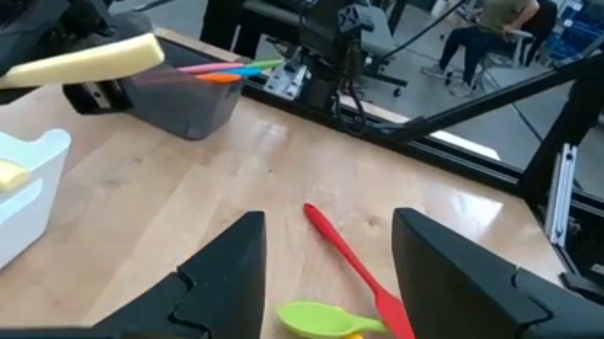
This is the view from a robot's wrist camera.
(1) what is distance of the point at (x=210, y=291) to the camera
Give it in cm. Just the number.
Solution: 6.8
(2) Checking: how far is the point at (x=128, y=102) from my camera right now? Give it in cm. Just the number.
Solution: 35.9
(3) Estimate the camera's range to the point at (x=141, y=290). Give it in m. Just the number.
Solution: 0.339
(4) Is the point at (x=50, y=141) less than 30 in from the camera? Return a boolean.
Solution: True
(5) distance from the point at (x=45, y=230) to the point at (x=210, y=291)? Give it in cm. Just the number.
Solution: 33.8
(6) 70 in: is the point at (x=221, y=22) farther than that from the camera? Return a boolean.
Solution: False
